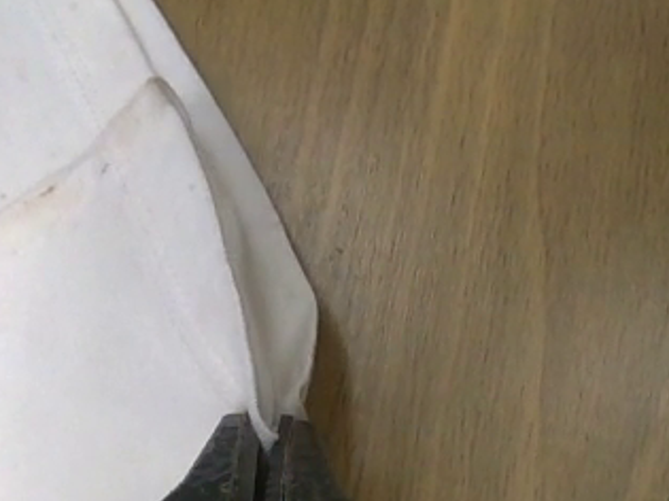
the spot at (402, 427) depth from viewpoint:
182 mm
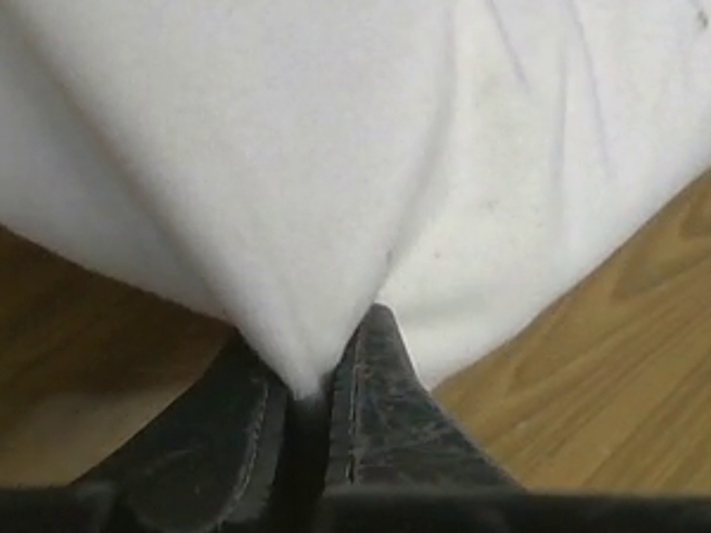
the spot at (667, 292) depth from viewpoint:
276 mm
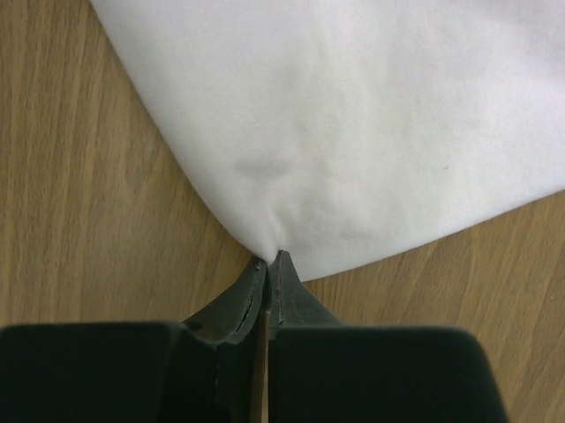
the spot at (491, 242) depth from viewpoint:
162 mm
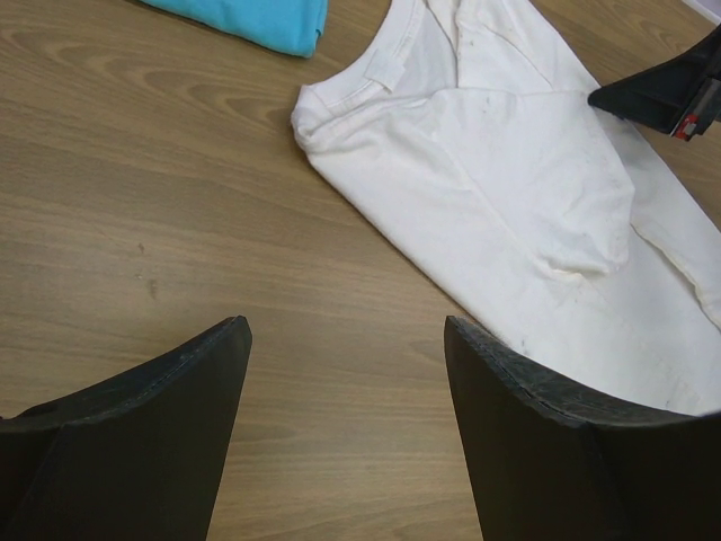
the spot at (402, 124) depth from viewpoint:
333 mm
